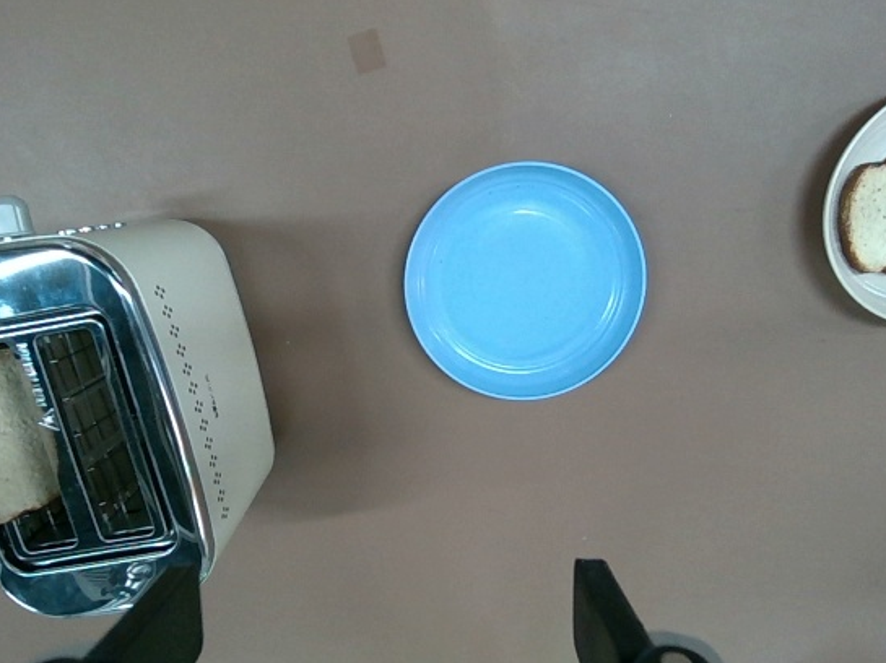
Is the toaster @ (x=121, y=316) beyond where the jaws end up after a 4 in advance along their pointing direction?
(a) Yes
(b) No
a
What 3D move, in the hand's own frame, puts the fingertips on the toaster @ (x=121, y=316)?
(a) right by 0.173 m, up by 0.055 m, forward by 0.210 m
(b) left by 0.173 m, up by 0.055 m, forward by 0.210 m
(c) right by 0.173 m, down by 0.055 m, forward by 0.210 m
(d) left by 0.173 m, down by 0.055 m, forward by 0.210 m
b
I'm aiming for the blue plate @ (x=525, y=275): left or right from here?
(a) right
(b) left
a
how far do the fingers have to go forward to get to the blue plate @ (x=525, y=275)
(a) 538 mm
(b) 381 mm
b
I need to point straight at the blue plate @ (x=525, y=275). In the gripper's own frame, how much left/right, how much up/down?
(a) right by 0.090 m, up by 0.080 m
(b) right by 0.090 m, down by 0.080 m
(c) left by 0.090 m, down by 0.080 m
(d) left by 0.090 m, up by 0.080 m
a
